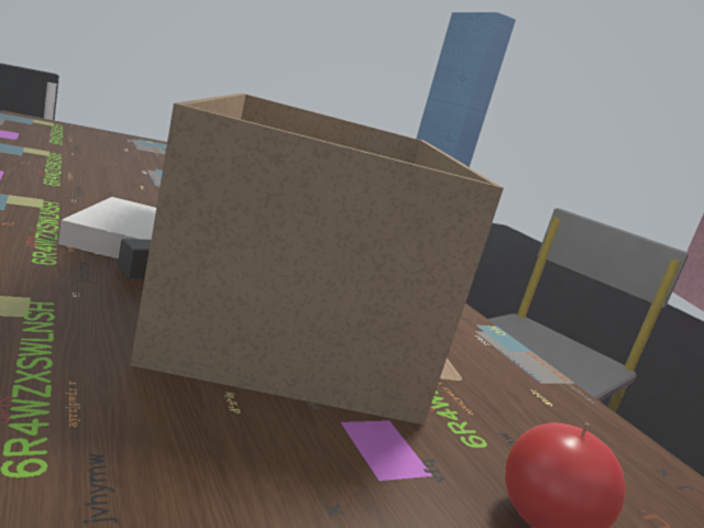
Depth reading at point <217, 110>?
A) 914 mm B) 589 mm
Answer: B) 589 mm
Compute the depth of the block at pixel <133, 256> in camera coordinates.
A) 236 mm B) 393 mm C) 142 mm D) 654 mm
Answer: D) 654 mm
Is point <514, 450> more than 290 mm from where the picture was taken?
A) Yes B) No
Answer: A) Yes
